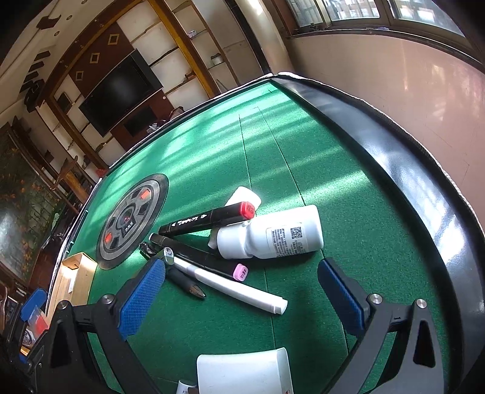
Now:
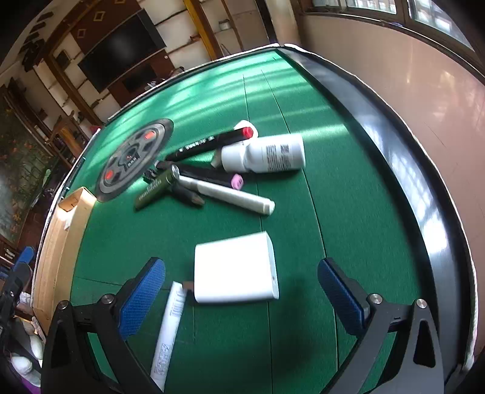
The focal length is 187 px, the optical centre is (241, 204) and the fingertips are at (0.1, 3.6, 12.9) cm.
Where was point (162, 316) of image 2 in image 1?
out of view
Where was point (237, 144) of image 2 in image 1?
[235, 226]
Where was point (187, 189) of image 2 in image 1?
[184, 274]
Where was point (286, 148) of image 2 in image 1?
[299, 232]
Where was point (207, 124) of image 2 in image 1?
[203, 183]
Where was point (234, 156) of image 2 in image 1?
[232, 242]
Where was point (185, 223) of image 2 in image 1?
[185, 316]
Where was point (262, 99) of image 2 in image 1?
[262, 145]
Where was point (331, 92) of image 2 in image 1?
[340, 126]
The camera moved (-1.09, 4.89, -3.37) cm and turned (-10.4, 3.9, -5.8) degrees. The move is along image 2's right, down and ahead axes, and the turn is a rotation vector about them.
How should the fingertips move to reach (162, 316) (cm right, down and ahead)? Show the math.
Same point in image 1: out of view, so can't triangulate
Depth by eye ≈ 14.1 cm
Right of the camera ≈ -7.5 cm
Down from the camera ≈ 10.5 cm
Offset = (right, down, depth) − fingertips = (-7.5, 10.5, 14.1) − (0.1, 3.6, 12.9) = (-7.6, 6.9, 1.2) cm
Would closing now pinch that exact spot? no
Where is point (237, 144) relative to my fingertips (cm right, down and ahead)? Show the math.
Same point in image 1: (235, 226)
Lens distortion: small
With the camera's turn undone = (235, 226) rotated by (10.4, -3.9, 5.8) degrees = (222, 191)
Shift in y = 191 − 144 = 47 px
Pixels from centre = 191 − 204 = -13 px
Depth = (focal length × move down − pixels from centre × move ahead) ÷ shift = (187 × 4.89 − (-13) × (-3.37)) ÷ 47 = (914.43 − 43.81) ÷ 47 = 870.62 ÷ 47 = 18.5 cm
Right of the camera ≈ -0.5 cm
Down from the camera ≈ -6.2 cm
Offset = (right, down, depth) − fingertips = (-0.5, -6.2, 18.5) − (0.1, 3.6, 12.9) = (-0.6, -9.8, 5.6) cm
Would closing now pinch that exact spot? no
